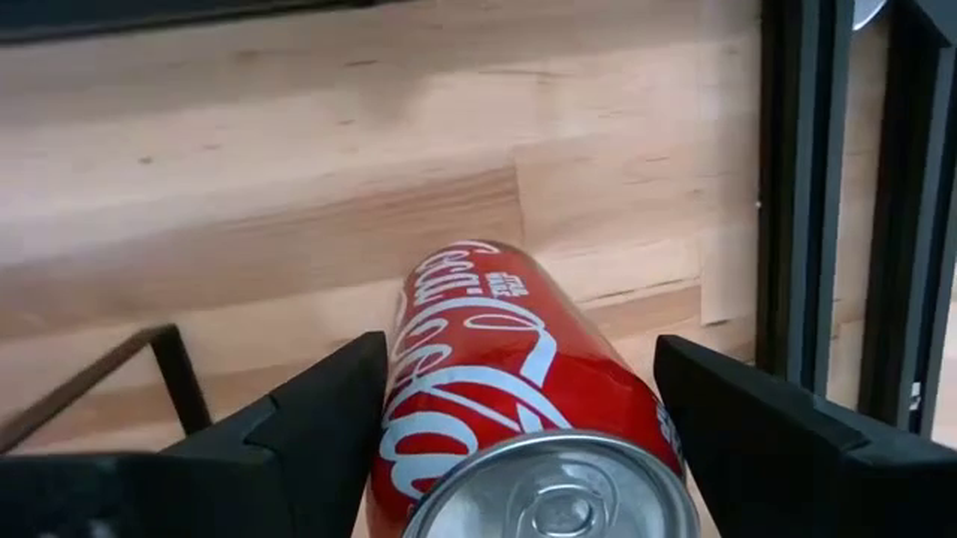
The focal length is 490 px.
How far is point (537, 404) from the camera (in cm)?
8.5
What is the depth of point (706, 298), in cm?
21.0
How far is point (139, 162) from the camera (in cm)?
16.6
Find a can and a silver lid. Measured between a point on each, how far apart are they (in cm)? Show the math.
Can: pixel (530, 447), depth ≈ 8.1 cm
Silver lid: pixel (562, 483), depth ≈ 8.5 cm
Gap across the image ≈ 1.0 cm
Depth gap = 8.5 - 8.1 = 0.4 cm
Total distance = √(gap across the image² + depth gap²) = √(1.0² + 0.4²) = 1.1 cm
